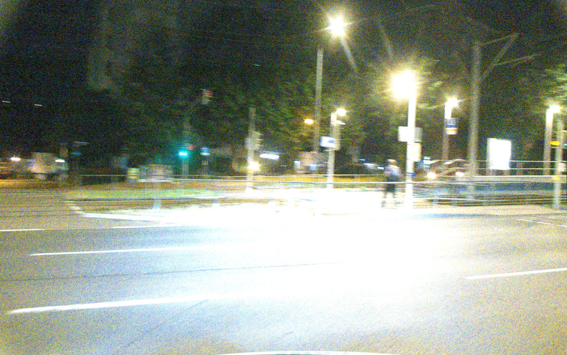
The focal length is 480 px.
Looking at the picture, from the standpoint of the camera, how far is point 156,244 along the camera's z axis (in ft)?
29.4

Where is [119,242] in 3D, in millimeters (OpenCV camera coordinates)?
(-3208, 1219, 9050)

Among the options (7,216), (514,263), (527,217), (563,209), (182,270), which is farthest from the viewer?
(563,209)

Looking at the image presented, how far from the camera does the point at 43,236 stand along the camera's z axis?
9665mm

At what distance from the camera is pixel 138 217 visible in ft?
41.5

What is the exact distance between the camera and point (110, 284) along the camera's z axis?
6061mm

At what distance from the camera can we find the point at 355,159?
58.9 m

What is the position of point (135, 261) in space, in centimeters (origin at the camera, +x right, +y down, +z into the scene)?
(-237, 129, 742)

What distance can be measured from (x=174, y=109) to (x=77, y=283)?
35.1 meters

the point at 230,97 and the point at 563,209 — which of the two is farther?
the point at 230,97

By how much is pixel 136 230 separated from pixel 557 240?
30.4 feet

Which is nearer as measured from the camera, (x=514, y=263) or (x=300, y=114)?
(x=514, y=263)

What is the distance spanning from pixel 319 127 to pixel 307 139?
2.62 meters

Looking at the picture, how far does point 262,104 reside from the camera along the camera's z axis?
1725 inches

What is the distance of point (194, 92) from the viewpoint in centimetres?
4404

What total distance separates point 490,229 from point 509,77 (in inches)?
1402

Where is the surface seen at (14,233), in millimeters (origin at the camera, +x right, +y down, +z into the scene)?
(-5663, 1167, 9883)

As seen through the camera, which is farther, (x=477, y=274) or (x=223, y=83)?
(x=223, y=83)

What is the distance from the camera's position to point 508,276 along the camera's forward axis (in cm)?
712

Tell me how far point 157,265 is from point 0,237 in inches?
167

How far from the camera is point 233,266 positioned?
732 centimetres

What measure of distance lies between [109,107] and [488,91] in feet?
115

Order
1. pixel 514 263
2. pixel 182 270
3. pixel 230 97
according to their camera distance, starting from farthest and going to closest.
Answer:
pixel 230 97 → pixel 514 263 → pixel 182 270
